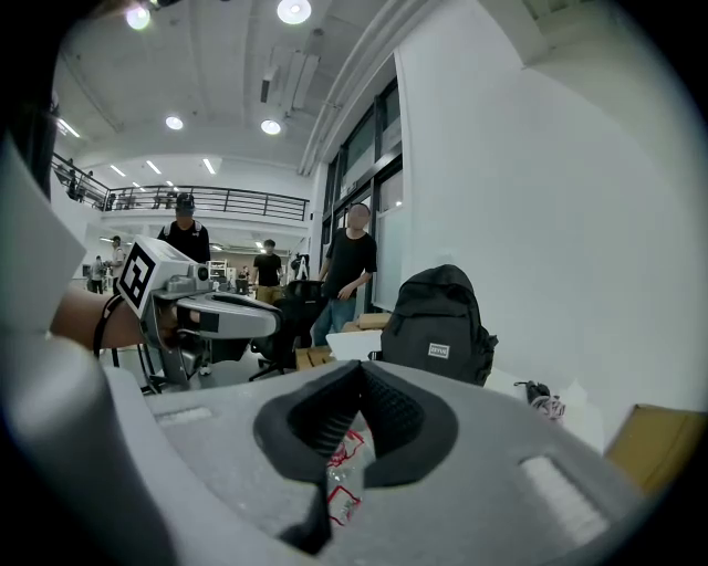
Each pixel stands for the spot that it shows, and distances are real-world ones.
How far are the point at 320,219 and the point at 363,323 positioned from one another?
12.817 feet

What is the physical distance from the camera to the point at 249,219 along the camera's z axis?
4312 mm

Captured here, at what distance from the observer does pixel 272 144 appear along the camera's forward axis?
3.865 m

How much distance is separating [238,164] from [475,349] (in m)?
6.643

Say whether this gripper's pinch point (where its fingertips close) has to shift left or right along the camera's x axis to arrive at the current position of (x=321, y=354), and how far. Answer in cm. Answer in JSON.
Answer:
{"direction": "left", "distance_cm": 26.7}

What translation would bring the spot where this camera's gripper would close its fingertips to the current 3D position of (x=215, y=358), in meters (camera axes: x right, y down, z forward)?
(-0.139, 0.031, 0.027)

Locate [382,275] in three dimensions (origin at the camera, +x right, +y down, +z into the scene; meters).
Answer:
(0.341, -0.034, 2.114)

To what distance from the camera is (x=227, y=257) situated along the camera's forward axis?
545.1cm

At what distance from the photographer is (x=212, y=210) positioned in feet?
12.749

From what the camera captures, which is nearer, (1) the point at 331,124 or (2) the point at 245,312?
(2) the point at 245,312

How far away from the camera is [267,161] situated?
4.328 m

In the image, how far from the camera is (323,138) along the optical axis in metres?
3.726

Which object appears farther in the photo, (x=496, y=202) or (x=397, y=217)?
(x=397, y=217)

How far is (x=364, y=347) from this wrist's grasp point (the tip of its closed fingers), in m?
0.771

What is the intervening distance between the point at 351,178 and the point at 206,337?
3.963 metres

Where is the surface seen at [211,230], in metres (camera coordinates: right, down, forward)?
(-4.467, -1.493, 4.152)

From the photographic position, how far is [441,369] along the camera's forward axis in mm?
322

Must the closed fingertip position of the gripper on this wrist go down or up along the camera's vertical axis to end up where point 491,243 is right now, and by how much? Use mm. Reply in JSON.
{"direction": "up", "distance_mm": 229}

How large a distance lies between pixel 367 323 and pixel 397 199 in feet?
5.213

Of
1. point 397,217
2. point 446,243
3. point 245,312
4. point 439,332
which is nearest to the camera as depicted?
point 245,312

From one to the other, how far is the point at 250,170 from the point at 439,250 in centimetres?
597.0

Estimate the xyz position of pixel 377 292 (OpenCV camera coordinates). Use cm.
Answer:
(29.2, 18.3, 216.9)

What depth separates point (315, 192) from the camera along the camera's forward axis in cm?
437.0

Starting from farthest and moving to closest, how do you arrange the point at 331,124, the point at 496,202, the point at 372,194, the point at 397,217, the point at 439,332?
the point at 331,124
the point at 372,194
the point at 397,217
the point at 496,202
the point at 439,332

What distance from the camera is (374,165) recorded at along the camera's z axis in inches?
84.87

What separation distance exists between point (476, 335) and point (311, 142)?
17.783 ft

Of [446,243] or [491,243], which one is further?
[446,243]
